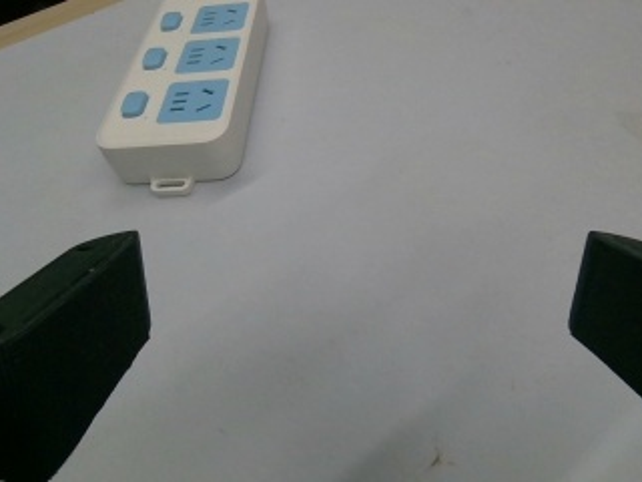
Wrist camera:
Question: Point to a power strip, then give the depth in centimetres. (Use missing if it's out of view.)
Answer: (181, 85), 24cm

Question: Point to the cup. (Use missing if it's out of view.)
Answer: missing

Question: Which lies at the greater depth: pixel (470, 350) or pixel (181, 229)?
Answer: Pixel (181, 229).

